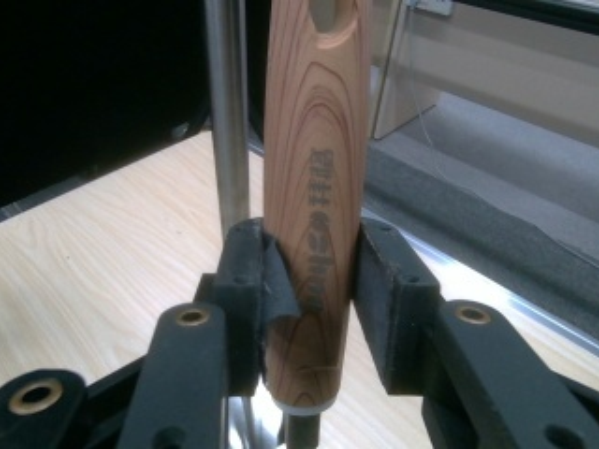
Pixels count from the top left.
- depth of the tall pole at (227, 120): 8 inches
- line length point (319, 255) to the tall pole at (227, 120): 5 inches
- greater camera distance (point (212, 350), point (163, 189)): Point (163, 189)
- more remote of point (388, 318) and point (551, 141): Point (551, 141)
